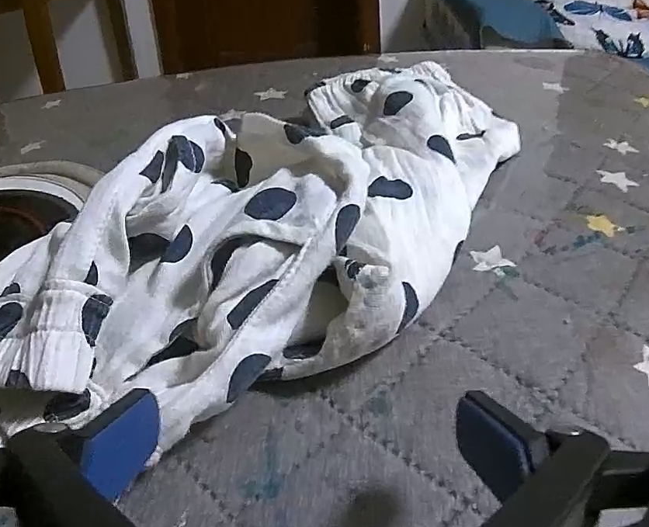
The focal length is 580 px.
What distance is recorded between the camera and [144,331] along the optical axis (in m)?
0.203

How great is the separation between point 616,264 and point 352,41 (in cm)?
221.2

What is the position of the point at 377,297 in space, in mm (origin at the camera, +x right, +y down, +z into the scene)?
(18, 11, 192)

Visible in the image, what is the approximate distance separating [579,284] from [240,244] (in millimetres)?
155

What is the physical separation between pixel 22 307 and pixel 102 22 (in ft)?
7.170

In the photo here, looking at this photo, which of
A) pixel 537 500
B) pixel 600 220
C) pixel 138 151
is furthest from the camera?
pixel 600 220

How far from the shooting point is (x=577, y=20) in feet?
5.383

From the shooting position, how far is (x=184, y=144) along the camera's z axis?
0.235 meters

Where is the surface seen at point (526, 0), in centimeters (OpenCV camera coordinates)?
(54.6, -70.0, 136.1)

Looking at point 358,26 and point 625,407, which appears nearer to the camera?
point 625,407

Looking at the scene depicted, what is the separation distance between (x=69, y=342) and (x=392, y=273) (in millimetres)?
114

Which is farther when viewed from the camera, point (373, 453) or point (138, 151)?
point (138, 151)

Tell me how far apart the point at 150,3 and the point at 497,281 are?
2.141 m

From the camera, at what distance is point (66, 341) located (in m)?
0.182

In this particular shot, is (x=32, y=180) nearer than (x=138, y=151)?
No

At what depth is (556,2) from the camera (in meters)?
1.684

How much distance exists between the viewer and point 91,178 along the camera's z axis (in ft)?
1.220

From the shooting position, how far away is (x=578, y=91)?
45.1 cm

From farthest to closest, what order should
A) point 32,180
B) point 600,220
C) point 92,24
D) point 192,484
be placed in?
1. point 92,24
2. point 32,180
3. point 600,220
4. point 192,484

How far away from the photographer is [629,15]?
1.657 meters

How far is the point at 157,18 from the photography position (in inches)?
79.77

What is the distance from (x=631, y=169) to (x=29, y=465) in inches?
14.50

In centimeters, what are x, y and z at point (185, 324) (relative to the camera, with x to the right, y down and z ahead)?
(-5.0, 2.2, 20.2)
